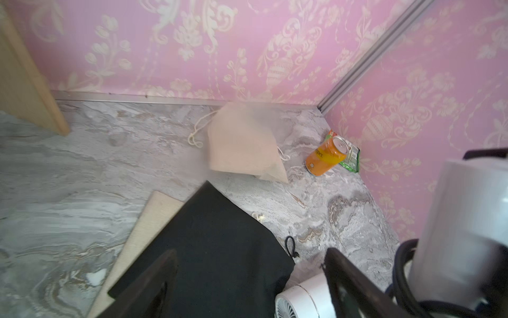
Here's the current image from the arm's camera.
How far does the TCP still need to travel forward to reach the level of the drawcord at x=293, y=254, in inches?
7.5
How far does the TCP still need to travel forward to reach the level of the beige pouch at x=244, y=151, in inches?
11.5
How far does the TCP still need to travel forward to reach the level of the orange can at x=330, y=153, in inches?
13.9
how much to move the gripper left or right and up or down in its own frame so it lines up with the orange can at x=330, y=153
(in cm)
right by 20.5, down by 11.4
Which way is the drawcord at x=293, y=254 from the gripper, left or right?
right
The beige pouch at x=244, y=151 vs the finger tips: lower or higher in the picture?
higher
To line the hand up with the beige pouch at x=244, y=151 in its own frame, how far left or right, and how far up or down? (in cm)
left by 1.7, down by 8.1
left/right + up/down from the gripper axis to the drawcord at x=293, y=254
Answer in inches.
right by 3.5, down by 10.3
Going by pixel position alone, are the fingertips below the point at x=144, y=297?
no
